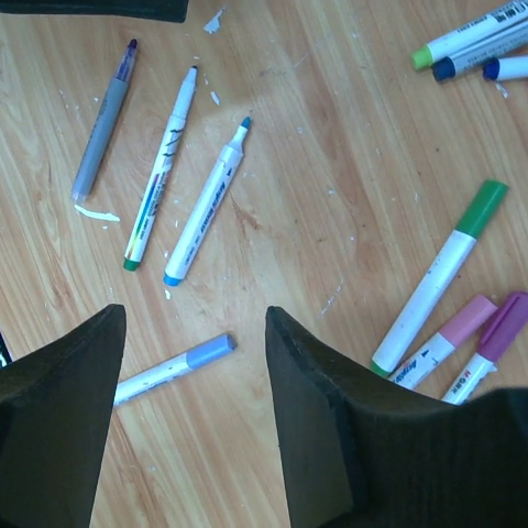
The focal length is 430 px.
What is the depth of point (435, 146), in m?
0.230
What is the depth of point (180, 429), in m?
0.292
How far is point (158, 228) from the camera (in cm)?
27.5
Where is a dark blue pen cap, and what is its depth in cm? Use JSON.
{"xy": [443, 68], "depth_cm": 21.7}
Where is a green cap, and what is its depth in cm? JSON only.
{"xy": [481, 211], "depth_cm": 22.0}
